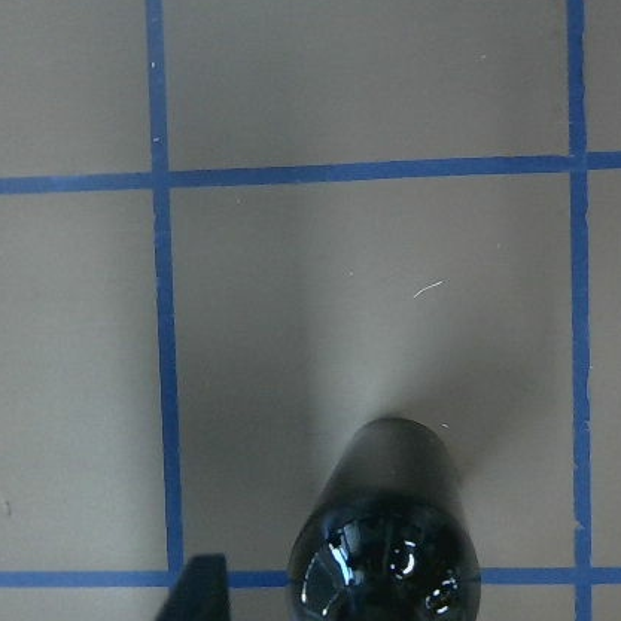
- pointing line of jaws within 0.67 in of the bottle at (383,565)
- No.
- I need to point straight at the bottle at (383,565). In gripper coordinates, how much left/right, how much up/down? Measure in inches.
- Left: 0.5 in, down: 1.3 in.
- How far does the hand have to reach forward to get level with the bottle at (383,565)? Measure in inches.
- 2.7 in.
